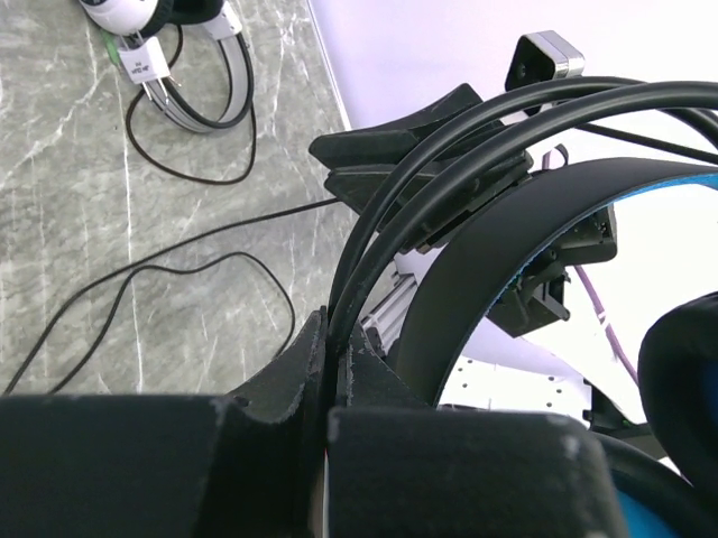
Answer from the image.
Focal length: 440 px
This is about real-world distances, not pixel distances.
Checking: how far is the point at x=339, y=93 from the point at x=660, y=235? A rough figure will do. approx. 56 cm
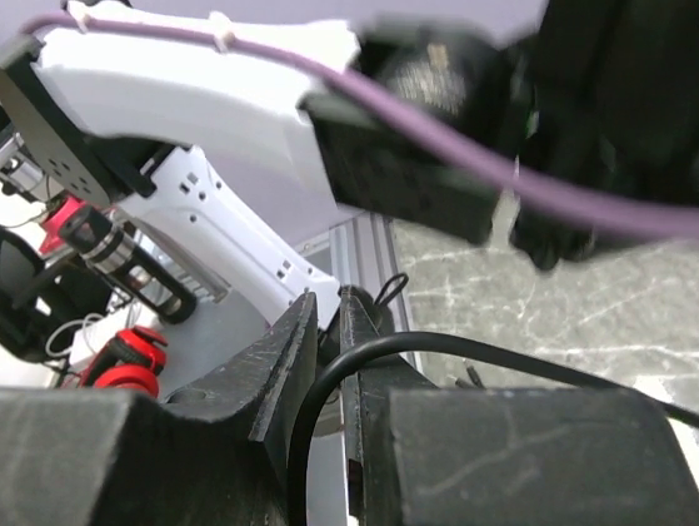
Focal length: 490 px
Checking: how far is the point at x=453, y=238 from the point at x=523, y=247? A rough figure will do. approx. 3 cm
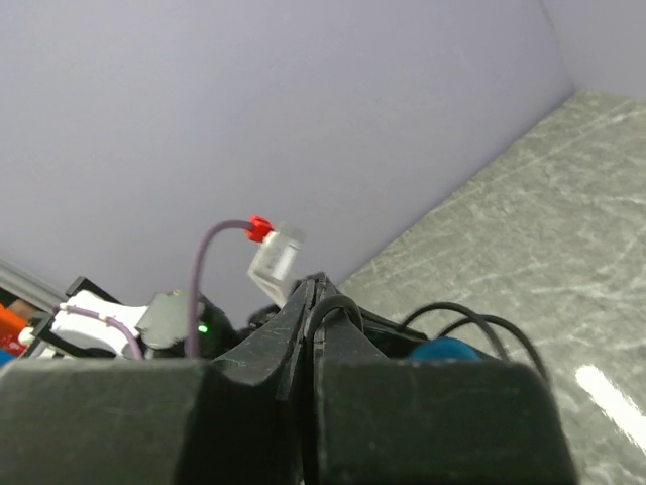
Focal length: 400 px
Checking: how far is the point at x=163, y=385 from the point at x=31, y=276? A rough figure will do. approx. 90 cm
